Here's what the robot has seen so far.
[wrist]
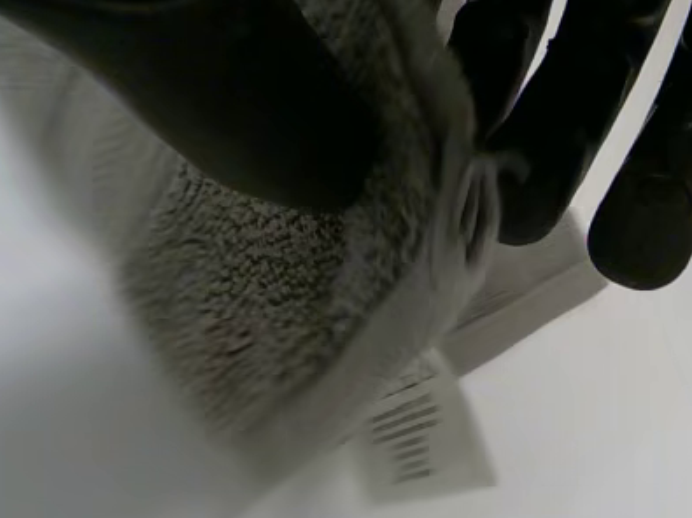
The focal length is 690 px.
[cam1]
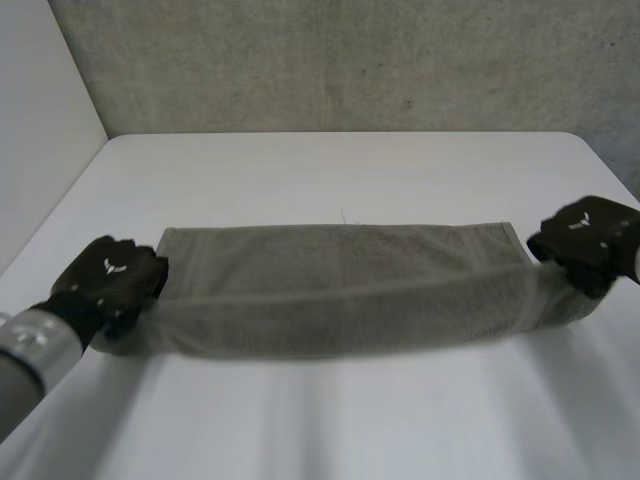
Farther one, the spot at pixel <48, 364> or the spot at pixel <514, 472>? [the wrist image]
The spot at pixel <514, 472>.
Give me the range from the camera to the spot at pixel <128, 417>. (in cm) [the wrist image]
22.3 cm.
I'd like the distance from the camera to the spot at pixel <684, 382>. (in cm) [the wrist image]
37.9 cm.
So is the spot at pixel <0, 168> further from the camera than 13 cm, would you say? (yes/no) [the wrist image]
Yes.
